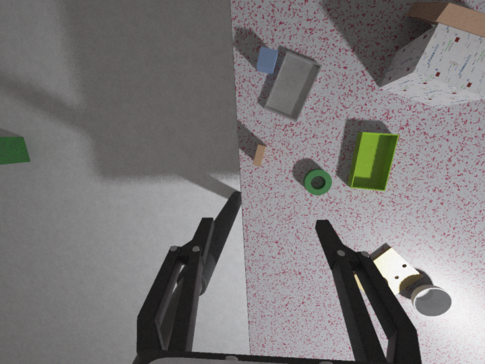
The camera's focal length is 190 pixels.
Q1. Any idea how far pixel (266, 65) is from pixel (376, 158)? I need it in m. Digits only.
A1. 0.31

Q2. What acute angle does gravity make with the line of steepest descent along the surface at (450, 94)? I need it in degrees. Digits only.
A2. 0

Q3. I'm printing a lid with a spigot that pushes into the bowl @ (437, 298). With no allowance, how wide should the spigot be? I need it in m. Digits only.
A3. 0.08

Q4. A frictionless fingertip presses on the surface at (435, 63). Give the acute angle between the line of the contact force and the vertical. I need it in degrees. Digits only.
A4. 0

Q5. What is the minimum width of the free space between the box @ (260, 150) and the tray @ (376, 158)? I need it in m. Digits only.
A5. 0.20

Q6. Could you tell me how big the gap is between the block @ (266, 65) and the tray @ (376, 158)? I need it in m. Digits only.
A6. 0.23

